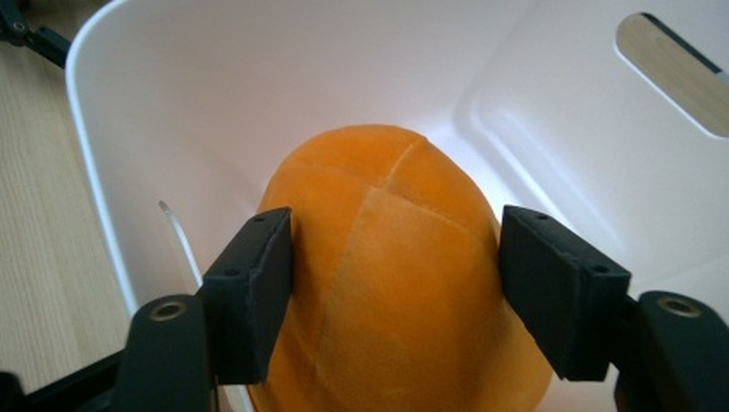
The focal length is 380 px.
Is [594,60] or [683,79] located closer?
[594,60]

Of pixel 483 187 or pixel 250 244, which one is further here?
pixel 483 187

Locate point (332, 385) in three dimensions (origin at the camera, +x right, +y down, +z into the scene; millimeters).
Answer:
(-7, 39, 81)

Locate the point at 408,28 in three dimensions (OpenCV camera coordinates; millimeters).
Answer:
(24, -98, 205)

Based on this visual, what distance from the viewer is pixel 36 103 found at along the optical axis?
0.269 meters

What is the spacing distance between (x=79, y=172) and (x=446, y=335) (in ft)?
0.892

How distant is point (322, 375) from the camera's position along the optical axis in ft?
0.267

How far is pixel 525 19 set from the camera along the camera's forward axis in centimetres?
22.9

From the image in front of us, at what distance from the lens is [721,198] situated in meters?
0.198

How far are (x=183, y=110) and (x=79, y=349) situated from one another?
149 millimetres

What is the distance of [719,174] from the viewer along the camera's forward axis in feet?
0.634

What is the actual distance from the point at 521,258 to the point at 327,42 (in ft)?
0.489

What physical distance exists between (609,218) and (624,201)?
0.016 m

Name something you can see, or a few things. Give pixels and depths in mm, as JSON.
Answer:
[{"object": "ball", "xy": [391, 284], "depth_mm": 81}]

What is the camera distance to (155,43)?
0.135 metres

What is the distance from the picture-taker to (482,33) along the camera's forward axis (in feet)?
0.757

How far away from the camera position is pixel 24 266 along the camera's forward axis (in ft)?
0.722

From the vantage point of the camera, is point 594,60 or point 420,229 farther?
point 594,60
